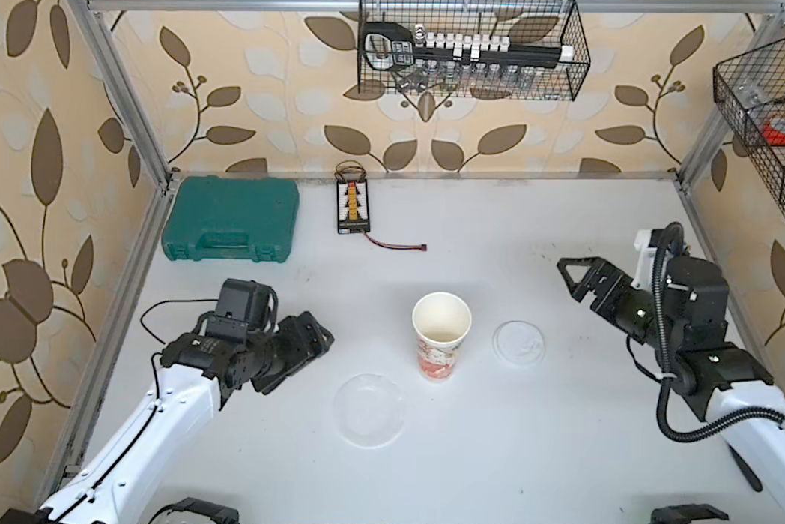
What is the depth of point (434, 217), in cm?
119.4
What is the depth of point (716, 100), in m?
0.908
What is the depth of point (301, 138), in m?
1.196
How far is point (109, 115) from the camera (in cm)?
110.0
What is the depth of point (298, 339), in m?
0.751
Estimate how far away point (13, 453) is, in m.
0.809
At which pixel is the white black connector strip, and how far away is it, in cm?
(444, 43), 83.0 cm
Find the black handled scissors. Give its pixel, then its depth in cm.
(395, 32), 82.0 cm
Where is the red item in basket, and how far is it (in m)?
(775, 136), 0.831 m
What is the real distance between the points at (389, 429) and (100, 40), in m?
0.854
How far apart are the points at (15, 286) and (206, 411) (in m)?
0.445
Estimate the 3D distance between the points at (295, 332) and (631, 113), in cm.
83.2
